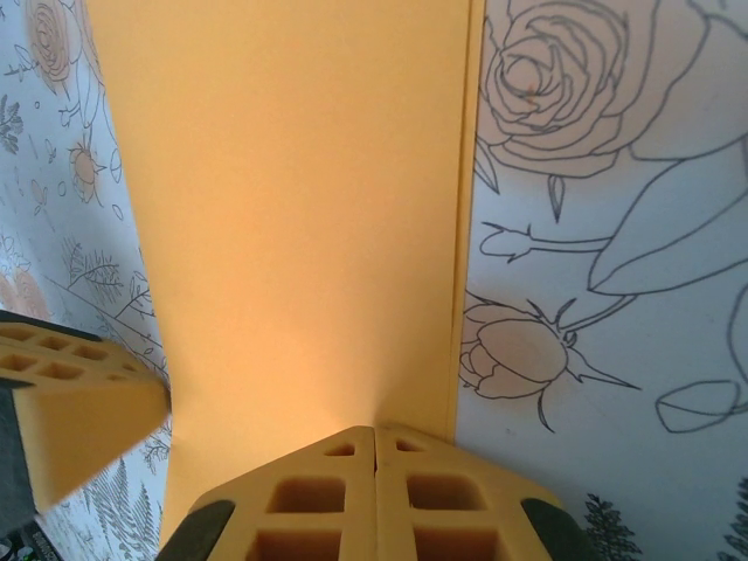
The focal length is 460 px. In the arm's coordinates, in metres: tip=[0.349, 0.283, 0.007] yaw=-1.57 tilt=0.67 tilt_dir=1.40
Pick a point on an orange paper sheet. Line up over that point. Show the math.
Orange paper sheet: pixel (295, 134)
Spot straight below the gripper: (379, 446)
Offset right in the image ≈ -0.019 m
Offset up in the image ≈ 0.061 m
Image right, in the arm's axes = (cos(yaw), sin(yaw)) = (cos(-1.57), sin(-1.57)) = (0.001, -1.000)
Image up, in the arm's axes = (-sin(yaw), cos(yaw)) = (1.000, 0.001)
Move = offset right × image right + offset up × image up = -0.019 × (0.001, -1.000) + 0.061 × (1.000, 0.001) = (0.061, 0.019) m
Target = tip + move = (0.349, 0.283) + (0.061, 0.019) = (0.410, 0.302) m
Distance to move = √(0.061² + 0.019²) = 0.064 m
Lined up to begin with (within 0.02 m)? 0.064 ≥ 0.02, so no
